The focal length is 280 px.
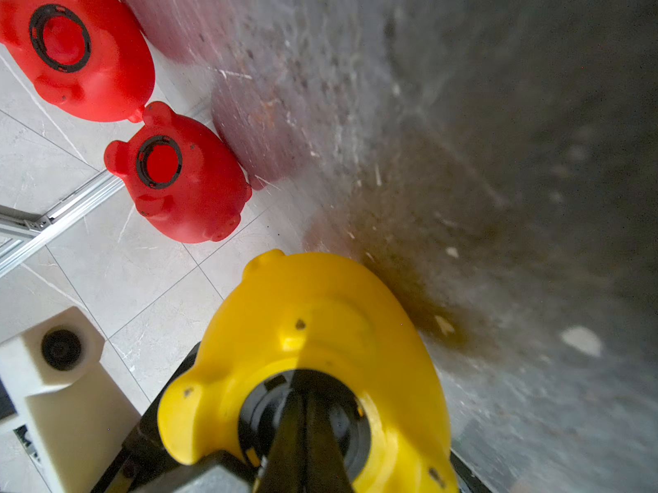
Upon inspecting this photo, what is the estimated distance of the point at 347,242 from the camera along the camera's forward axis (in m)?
0.14

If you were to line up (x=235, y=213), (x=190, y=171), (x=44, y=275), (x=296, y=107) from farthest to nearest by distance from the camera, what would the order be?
(x=44, y=275) → (x=235, y=213) → (x=190, y=171) → (x=296, y=107)

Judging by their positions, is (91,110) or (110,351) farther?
(110,351)

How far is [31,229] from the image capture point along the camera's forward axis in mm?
546

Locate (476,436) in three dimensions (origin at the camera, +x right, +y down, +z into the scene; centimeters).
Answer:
(9.0, 11.0, 17.8)

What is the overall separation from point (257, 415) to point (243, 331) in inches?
1.05

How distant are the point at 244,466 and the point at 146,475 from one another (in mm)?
96

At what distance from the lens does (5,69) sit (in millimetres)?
357

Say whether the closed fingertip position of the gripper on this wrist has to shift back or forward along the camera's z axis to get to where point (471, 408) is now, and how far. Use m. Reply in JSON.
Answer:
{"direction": "forward", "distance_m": 0.052}

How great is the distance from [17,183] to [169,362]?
1.450 feet

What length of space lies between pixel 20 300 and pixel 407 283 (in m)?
0.86

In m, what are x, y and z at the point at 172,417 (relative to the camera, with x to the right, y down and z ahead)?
(-0.052, 0.052, 0.087)

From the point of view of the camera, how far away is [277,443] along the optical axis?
72 mm

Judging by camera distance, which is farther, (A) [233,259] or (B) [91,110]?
(A) [233,259]

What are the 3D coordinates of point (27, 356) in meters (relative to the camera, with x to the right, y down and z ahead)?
(-0.134, 0.045, 0.112)

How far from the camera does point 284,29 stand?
0.07 metres

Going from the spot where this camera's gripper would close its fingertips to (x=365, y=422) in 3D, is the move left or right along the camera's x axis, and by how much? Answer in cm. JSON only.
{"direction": "right", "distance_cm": 1.8}

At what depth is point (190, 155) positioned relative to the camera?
225 mm

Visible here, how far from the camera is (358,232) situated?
0.12 metres

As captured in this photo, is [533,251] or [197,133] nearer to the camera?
[533,251]

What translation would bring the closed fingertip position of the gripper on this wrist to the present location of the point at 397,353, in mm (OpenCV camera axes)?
(31, -15, 7)

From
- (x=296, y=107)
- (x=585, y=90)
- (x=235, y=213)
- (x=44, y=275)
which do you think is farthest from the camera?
(x=44, y=275)

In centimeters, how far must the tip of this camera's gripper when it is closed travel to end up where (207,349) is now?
4.2

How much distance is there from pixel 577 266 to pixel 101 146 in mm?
753

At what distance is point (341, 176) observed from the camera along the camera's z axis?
95 millimetres

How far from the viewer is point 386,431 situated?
0.09m

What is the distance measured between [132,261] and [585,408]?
2.436 feet
